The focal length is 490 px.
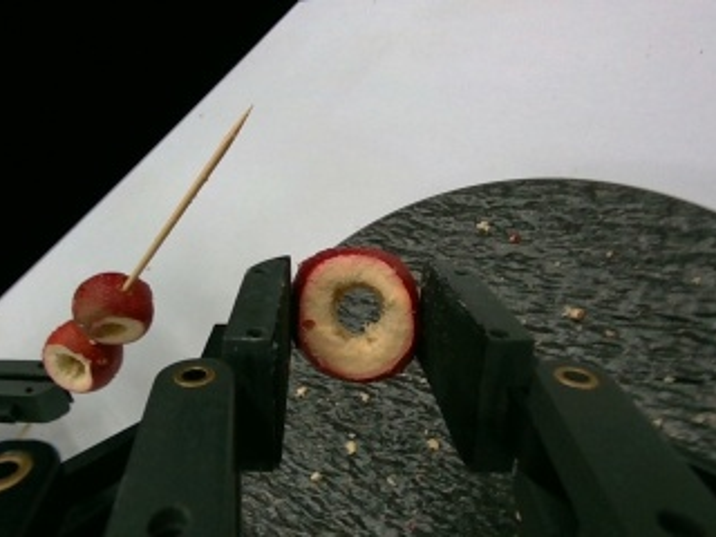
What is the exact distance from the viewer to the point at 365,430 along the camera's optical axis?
18.5 centimetres

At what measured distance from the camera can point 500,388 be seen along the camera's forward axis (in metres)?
0.073

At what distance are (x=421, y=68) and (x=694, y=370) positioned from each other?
0.258m

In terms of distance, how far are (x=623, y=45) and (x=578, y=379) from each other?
0.850ft

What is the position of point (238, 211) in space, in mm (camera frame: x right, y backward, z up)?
(-83, -331, 40)

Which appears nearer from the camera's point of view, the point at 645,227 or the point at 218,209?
the point at 645,227

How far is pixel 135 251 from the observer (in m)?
0.360

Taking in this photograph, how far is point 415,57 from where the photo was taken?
35.2cm

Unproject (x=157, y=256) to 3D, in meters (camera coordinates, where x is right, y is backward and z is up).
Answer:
(-0.145, -0.341, 0.009)

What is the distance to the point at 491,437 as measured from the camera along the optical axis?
0.075m

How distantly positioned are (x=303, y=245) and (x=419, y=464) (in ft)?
0.479

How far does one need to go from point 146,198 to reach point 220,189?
0.093 metres

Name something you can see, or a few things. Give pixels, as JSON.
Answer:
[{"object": "cored red fruit slice", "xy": [356, 316]}]

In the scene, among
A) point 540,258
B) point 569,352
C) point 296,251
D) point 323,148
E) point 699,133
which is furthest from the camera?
point 323,148

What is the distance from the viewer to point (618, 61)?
0.855 ft

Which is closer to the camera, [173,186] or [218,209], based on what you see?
[218,209]

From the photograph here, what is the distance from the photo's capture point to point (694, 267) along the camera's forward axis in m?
0.164

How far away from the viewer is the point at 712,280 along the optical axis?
16.0 centimetres
